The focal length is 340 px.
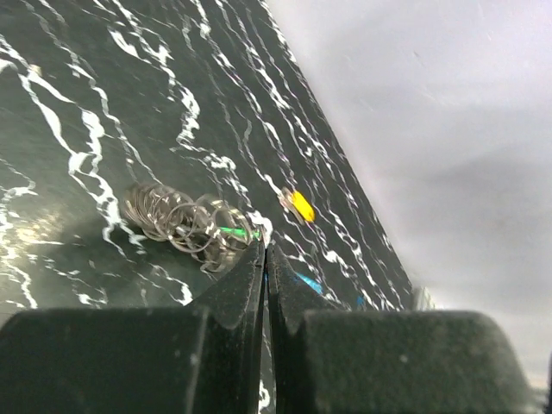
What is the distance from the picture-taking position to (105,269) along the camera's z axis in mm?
243

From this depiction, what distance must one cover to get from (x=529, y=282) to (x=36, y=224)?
2.382ft

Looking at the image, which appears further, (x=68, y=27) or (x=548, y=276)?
(x=548, y=276)

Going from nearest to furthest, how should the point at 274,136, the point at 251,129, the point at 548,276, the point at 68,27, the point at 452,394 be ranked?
the point at 452,394, the point at 68,27, the point at 251,129, the point at 274,136, the point at 548,276

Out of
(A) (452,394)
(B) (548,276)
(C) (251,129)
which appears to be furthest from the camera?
(B) (548,276)

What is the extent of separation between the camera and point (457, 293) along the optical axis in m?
0.680

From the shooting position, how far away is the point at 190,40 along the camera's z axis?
359mm

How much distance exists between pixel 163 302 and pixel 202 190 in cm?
11.1

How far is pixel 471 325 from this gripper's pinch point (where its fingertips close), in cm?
11.8

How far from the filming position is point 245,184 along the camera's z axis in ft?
1.227

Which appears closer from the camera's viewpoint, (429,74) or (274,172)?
(274,172)

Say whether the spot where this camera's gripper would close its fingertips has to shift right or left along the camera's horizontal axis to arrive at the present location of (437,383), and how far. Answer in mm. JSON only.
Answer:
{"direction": "right", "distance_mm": 17}

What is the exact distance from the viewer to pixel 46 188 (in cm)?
22.5

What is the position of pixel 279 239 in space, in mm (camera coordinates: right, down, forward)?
(12, 34, 396)

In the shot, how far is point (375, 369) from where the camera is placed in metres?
0.031

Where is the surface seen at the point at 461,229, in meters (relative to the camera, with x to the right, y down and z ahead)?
(0.336, 0.035, 0.589)

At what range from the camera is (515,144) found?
481 millimetres

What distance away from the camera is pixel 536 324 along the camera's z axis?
2.106 ft

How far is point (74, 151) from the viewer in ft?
0.804

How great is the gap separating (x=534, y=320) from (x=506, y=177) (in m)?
0.321

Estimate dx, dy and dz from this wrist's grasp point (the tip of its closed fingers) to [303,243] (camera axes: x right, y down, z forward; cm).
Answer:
(4.4, 2.5, 27.9)

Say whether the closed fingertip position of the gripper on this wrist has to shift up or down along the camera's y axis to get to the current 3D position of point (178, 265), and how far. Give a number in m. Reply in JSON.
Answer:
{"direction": "down", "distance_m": 0.029}

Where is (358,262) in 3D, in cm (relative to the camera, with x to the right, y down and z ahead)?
(13.8, 8.2, 52.6)

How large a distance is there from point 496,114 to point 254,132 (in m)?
0.347

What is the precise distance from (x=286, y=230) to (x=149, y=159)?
185 mm

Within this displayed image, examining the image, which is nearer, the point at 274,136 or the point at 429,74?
the point at 274,136

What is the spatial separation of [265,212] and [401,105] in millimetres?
297
